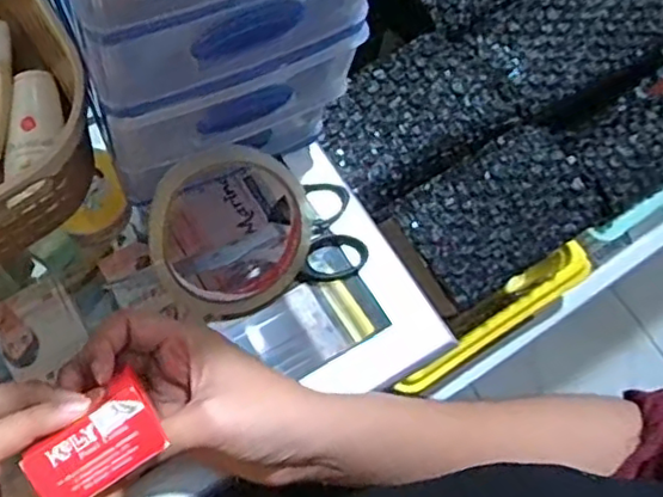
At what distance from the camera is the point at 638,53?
0.623 metres

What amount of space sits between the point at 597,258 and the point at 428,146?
0.893 feet

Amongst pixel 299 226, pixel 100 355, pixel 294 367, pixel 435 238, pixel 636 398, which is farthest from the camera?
pixel 294 367

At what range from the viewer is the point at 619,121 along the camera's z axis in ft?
2.043

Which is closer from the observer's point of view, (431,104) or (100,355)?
(100,355)

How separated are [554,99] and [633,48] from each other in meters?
0.078

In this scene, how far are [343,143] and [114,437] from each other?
0.308 m

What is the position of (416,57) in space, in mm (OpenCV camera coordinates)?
(62, -148, 560)

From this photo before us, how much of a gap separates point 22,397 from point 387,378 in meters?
0.218

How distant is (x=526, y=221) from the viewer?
1.750ft

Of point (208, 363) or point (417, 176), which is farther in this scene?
point (417, 176)

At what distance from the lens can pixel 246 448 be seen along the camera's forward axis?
1.064 ft

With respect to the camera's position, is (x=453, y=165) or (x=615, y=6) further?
(x=615, y=6)

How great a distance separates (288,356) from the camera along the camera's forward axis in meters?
0.570

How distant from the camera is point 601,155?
24.21 inches

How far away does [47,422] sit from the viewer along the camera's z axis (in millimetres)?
275

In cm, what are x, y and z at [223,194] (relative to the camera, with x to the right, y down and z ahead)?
(-7.5, -3.7, 47.3)

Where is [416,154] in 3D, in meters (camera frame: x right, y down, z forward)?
(0.059, -0.070, 0.538)

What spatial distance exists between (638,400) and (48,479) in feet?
1.121

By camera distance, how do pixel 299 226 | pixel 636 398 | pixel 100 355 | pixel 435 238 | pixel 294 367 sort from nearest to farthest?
pixel 100 355
pixel 299 226
pixel 636 398
pixel 435 238
pixel 294 367

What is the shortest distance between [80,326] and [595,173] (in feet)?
1.438

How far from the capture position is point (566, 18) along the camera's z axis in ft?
2.003

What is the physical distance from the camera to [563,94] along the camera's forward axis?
0.606m
